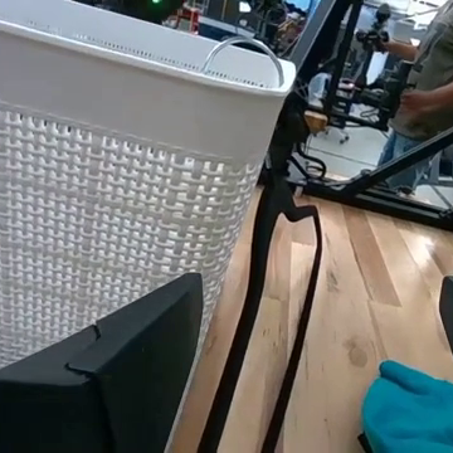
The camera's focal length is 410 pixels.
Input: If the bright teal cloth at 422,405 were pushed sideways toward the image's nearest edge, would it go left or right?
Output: Right.
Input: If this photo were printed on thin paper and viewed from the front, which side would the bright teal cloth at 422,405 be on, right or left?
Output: Right.
